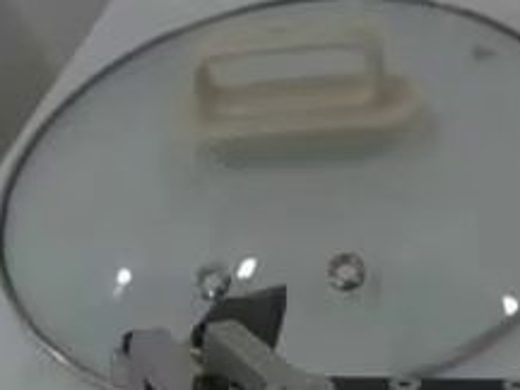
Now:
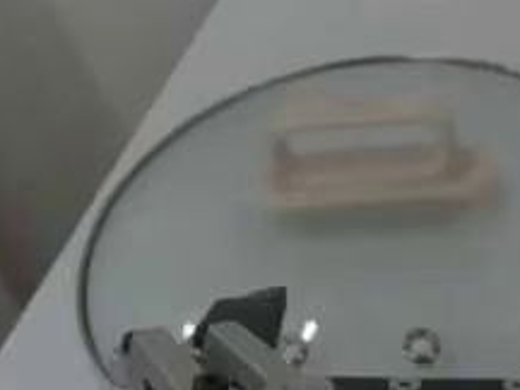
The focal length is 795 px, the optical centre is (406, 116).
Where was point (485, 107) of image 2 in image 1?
[419, 40]
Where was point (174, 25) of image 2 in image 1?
out of view
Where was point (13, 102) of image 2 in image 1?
out of view
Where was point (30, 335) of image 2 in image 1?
out of view
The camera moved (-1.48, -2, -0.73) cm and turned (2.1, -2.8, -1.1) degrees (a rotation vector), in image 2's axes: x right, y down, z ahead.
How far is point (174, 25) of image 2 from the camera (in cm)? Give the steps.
In image 1: out of view, so can't triangulate
Estimated depth ≈ 74.5 cm
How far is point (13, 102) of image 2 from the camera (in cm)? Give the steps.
In image 1: out of view, so can't triangulate
Estimated depth ≈ 81.8 cm
